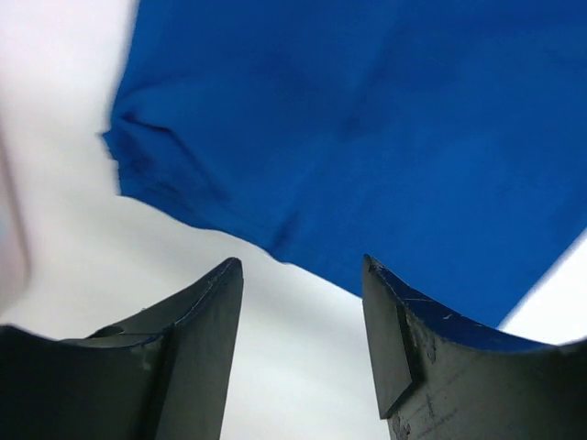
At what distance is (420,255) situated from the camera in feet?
0.802

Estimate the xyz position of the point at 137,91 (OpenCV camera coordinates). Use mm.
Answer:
(-99, -79, 217)

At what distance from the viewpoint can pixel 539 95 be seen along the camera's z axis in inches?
7.87

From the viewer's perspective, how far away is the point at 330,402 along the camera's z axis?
12.07 inches

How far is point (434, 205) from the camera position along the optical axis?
0.754ft

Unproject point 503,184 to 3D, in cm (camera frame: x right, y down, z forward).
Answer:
(12.9, -2.2, 22.2)

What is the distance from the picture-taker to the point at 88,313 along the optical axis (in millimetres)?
289

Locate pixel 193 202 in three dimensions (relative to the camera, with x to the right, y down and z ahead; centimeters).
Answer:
(-7.1, -1.3, 24.3)

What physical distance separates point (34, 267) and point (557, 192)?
0.375 m

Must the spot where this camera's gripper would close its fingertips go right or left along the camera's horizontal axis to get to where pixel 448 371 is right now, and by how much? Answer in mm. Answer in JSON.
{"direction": "right", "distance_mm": 24}

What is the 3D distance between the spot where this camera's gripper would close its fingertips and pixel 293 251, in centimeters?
10.2

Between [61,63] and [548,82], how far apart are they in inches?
11.20

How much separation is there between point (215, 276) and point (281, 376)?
0.697 ft

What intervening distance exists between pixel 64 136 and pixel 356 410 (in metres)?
0.309

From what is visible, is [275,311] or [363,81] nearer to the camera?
[363,81]

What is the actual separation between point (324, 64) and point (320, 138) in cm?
4.2

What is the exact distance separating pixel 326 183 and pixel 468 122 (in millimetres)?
90

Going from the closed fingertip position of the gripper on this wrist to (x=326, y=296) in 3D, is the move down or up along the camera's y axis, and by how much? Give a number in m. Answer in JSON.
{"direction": "down", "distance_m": 0.037}

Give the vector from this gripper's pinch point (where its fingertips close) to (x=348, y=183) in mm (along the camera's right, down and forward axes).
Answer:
(31, -42, 78)

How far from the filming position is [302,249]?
0.820 feet

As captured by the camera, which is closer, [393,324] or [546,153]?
[393,324]

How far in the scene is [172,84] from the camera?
0.214m

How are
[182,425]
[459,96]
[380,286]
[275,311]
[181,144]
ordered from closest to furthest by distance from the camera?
1. [182,425]
2. [380,286]
3. [459,96]
4. [181,144]
5. [275,311]

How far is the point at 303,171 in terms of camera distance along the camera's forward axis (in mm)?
227

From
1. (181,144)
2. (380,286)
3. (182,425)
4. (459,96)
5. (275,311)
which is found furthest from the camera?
(275,311)

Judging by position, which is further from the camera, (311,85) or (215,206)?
(215,206)

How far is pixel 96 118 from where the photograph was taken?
227mm
